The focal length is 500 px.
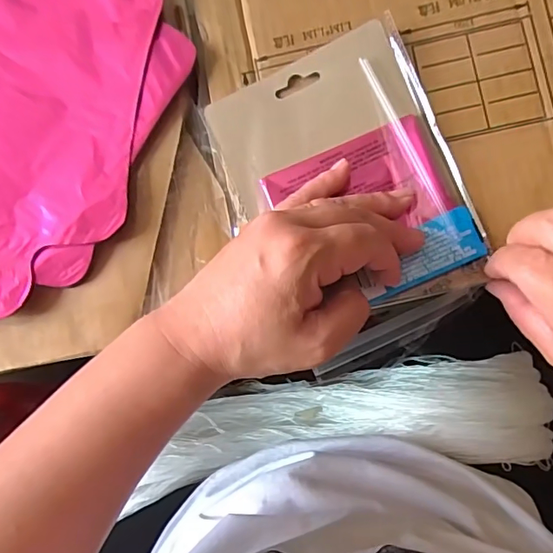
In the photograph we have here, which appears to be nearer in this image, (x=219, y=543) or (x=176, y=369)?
(x=176, y=369)

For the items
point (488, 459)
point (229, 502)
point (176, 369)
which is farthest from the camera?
point (488, 459)

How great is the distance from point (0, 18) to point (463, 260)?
0.326 meters

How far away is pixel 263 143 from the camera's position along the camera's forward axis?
31.5 centimetres

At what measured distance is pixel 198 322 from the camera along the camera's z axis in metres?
0.239

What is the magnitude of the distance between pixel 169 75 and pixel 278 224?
14.6 centimetres

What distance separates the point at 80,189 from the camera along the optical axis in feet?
1.012

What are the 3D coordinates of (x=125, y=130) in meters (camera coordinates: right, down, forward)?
(-0.090, -0.084, 0.319)

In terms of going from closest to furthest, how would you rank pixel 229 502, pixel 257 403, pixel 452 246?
1. pixel 452 246
2. pixel 229 502
3. pixel 257 403

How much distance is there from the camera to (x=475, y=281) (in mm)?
286

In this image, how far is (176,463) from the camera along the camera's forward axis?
42.2cm

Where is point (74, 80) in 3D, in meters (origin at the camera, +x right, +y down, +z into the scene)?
(-0.124, -0.117, 0.333)

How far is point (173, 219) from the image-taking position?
31.2 cm

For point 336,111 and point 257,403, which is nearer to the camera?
point 336,111

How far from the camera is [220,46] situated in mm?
335

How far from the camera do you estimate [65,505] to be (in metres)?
0.214

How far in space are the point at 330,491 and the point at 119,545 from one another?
213mm

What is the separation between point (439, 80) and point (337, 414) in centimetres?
28.6

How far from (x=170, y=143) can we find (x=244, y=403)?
26.4 centimetres

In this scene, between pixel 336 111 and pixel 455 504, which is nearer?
pixel 336 111

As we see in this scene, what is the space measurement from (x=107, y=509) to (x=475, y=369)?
0.332m

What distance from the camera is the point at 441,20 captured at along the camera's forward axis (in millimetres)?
325

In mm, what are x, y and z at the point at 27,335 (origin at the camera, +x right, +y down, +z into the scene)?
(-148, 37, 298)
